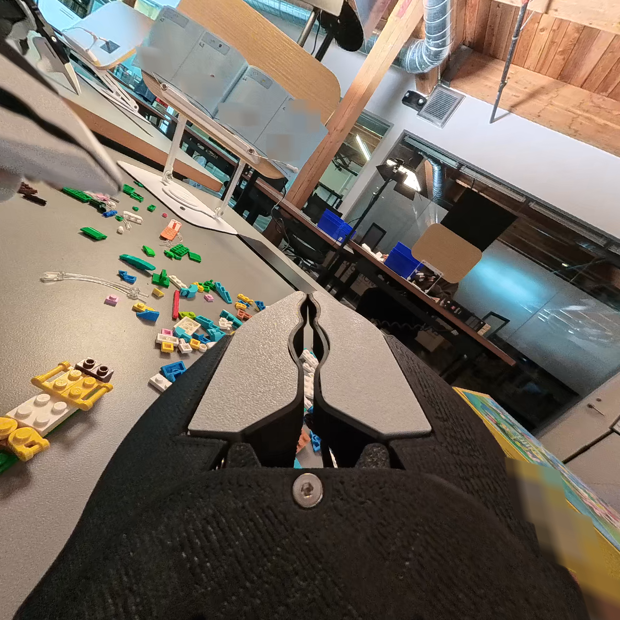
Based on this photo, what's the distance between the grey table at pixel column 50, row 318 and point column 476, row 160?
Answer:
About 4301mm.
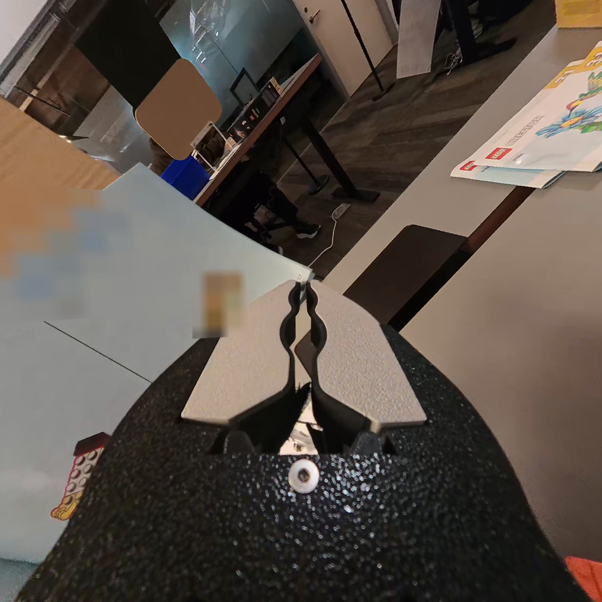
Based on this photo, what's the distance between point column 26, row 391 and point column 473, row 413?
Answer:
About 169mm.
